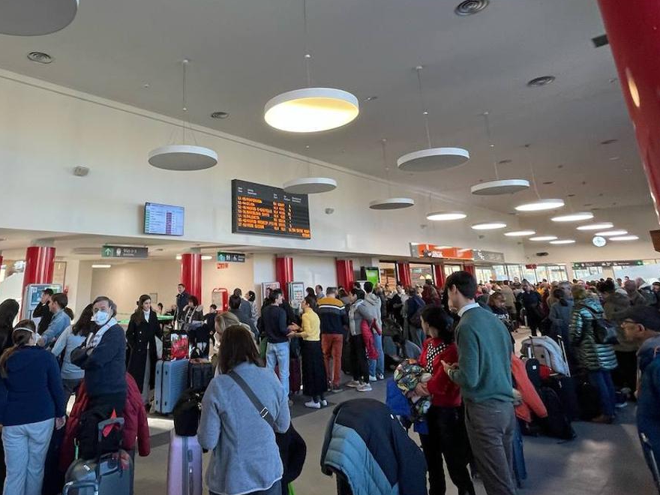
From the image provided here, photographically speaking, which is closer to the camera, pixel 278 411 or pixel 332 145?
pixel 278 411

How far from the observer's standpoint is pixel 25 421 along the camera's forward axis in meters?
2.38

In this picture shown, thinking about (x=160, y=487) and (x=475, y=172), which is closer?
(x=160, y=487)

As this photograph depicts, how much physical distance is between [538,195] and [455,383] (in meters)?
16.1

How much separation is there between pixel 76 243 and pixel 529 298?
1049 cm

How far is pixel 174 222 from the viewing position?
7.05 metres

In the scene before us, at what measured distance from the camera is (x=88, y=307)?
333 centimetres

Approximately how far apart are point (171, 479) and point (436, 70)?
6.74 m

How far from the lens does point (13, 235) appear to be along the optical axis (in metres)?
5.79

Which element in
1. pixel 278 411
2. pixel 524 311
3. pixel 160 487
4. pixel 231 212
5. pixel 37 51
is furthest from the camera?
pixel 524 311

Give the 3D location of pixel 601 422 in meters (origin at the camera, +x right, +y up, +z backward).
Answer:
(3.12, -2.04, -4.57)

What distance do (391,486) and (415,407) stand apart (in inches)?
20.7

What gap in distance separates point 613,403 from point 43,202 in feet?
27.3

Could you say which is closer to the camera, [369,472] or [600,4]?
[600,4]

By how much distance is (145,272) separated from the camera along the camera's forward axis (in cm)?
1360

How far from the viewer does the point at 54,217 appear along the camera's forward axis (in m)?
5.63

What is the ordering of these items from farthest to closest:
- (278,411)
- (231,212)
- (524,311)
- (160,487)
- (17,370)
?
(524,311) → (231,212) → (160,487) → (17,370) → (278,411)

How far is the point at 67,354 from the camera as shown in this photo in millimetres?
3681

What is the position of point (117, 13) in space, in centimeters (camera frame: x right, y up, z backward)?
(-268, 293, -450)

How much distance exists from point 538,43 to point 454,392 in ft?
19.4

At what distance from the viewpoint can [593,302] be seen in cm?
476

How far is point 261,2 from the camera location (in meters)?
4.59

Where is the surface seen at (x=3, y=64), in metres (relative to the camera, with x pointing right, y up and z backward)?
(-4.93, 2.76, -5.27)
